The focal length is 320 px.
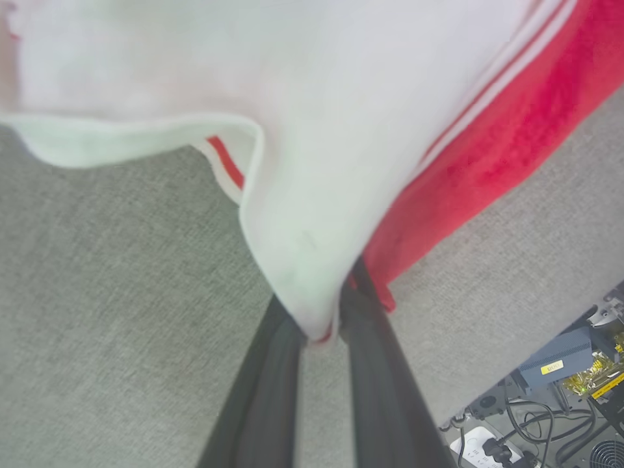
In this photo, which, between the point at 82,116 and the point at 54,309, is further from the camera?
the point at 54,309

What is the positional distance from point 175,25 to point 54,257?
8.4 cm

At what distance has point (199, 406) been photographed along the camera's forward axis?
5.50 inches

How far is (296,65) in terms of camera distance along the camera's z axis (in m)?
0.078

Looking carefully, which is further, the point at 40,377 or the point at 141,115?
the point at 40,377

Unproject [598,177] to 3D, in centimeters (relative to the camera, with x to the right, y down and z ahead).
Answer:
(10.2, -2.0, 10.1)

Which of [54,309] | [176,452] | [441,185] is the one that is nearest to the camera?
[441,185]

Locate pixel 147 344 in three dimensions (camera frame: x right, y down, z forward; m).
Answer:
(-0.061, 0.041, 0.124)

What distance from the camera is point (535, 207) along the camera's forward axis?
0.105m

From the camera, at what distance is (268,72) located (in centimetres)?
8.0

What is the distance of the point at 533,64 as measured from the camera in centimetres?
8.0

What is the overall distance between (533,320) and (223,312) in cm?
13.2

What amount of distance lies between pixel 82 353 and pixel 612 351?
607mm

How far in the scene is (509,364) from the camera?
147mm

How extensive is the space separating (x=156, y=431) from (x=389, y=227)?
0.448ft

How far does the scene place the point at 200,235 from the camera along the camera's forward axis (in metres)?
0.106

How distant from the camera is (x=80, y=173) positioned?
98 millimetres

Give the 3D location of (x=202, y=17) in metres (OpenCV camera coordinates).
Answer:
(-0.026, -0.051, 0.075)

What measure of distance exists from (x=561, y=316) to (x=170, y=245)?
6.45 inches

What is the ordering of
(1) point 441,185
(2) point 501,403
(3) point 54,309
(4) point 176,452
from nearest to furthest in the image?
(1) point 441,185 < (3) point 54,309 < (4) point 176,452 < (2) point 501,403

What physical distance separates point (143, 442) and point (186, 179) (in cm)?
12.7

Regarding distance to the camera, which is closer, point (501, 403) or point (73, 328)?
point (73, 328)

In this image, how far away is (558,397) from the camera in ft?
1.601
